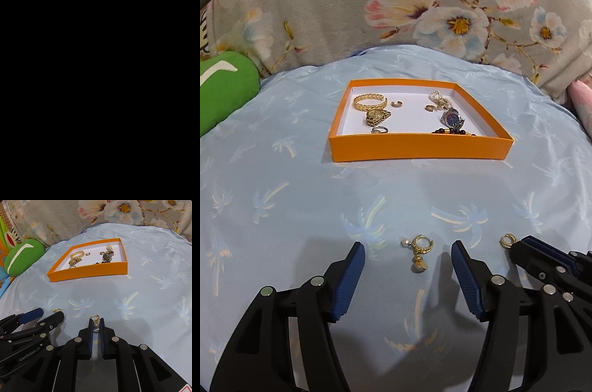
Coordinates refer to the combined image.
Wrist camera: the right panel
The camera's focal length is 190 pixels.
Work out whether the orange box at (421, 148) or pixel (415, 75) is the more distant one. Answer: pixel (415, 75)
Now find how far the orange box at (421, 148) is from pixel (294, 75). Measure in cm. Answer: 42.8 centimeters
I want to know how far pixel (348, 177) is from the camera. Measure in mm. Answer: 171 millimeters
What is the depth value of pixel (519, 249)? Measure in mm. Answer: 112 millimeters
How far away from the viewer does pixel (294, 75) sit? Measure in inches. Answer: 13.8 inches
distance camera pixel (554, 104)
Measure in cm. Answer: 41.5 centimeters
